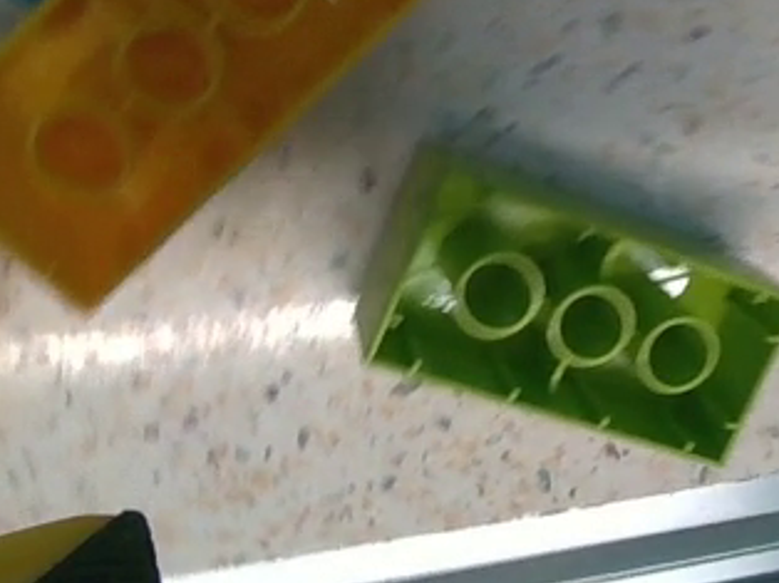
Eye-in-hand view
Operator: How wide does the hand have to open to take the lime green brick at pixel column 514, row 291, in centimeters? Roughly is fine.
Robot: 3cm
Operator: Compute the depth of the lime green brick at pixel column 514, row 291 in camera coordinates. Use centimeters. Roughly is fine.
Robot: 15cm
